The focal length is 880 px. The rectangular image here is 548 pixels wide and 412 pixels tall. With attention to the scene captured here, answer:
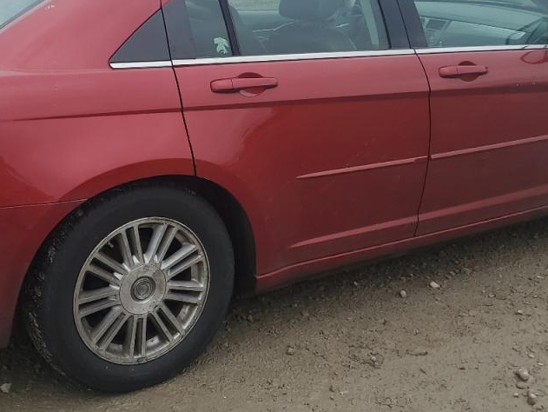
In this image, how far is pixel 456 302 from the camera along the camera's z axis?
402cm

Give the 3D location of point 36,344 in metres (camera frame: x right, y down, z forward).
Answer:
(-0.81, 0.47, 3.01)

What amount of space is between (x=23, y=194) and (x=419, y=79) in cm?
171

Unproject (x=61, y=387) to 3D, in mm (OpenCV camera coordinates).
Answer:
(-784, 665, 3247)

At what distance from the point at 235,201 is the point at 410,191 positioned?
87 centimetres

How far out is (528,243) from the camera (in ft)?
15.5

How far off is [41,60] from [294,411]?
58.6 inches

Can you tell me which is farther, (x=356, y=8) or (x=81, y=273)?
(x=356, y=8)

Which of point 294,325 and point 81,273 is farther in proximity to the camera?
point 294,325

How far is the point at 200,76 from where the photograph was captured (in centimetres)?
307

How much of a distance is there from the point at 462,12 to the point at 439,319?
1391 millimetres

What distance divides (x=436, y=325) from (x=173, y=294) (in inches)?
48.3

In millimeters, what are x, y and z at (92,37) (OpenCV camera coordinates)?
(-611, -565, 2909)

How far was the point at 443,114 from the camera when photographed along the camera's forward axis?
12.2ft

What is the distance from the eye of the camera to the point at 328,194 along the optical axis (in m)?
3.47

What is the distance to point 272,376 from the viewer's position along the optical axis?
3371 mm

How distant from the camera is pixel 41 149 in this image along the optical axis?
2.73m

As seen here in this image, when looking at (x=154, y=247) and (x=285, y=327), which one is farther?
(x=285, y=327)

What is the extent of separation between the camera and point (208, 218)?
3.16 meters

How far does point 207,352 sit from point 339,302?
739mm

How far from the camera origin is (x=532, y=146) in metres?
4.09
